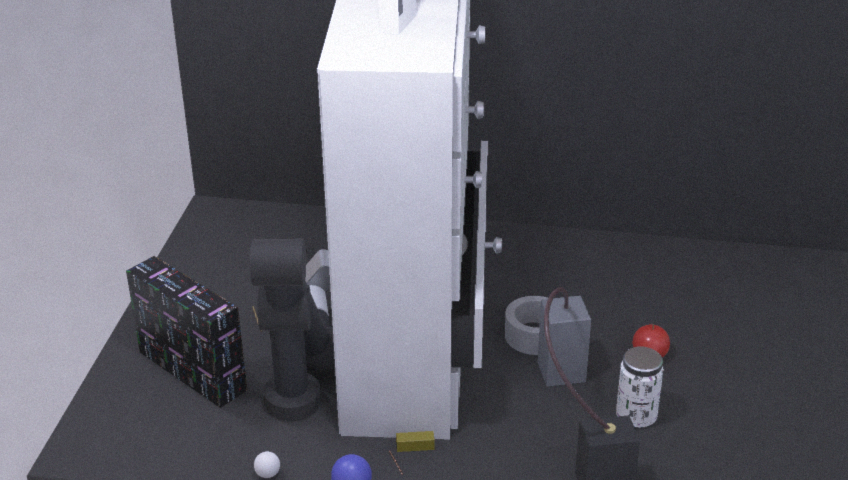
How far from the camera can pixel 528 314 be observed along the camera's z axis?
2256 mm

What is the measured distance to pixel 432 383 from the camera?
1956 mm

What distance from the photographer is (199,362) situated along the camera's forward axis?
2.064 metres

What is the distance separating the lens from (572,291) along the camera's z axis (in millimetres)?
2344

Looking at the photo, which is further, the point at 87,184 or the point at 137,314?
the point at 87,184

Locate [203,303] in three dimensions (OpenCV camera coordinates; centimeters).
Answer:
(-35.2, 10.1, 202.8)

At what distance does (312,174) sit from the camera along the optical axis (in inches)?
102.10

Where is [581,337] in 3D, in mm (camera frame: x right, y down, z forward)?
(257, 159, 2072)

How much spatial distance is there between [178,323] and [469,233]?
538 mm

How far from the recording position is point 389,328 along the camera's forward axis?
6.233 ft

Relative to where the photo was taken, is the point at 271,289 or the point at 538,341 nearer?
the point at 271,289

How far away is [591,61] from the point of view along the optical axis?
2.350 meters

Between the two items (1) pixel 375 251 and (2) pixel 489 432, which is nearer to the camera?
(1) pixel 375 251

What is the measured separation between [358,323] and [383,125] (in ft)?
1.120

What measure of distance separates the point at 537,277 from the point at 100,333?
1.357m

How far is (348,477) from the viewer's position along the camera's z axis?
188.2 centimetres

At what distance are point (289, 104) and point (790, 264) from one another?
101.7 cm
